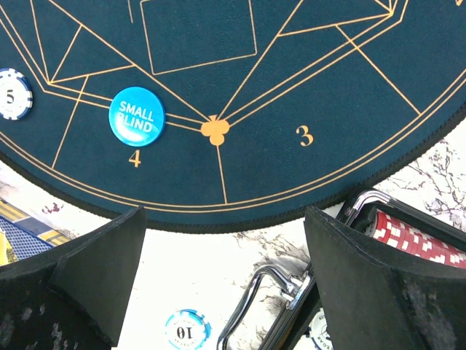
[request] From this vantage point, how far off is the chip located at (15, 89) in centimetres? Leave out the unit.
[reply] 25.6
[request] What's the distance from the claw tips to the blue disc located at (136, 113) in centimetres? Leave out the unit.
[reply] 14.2
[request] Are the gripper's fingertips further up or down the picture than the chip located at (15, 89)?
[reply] down
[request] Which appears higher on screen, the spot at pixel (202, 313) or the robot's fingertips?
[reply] the robot's fingertips
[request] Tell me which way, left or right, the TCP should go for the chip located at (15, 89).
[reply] left
